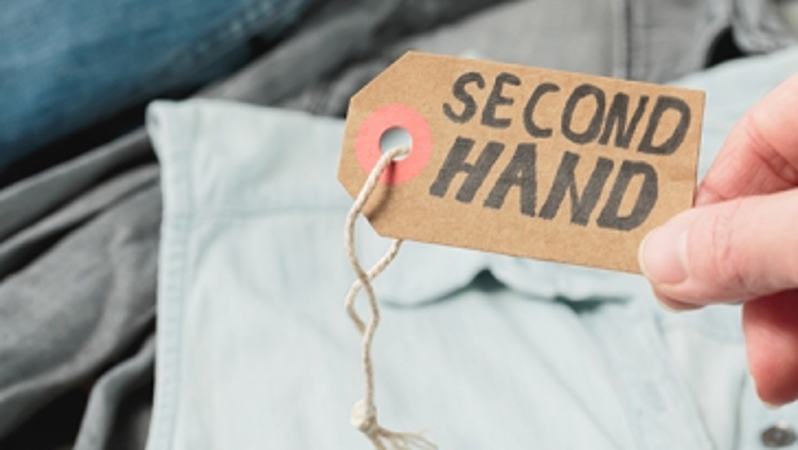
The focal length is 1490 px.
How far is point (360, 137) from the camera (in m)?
0.390
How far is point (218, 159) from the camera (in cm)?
52.7
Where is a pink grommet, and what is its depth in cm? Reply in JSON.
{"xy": [386, 124], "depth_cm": 39.1}
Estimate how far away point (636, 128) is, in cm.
39.0
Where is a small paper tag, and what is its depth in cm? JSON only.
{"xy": [522, 159], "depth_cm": 39.0}
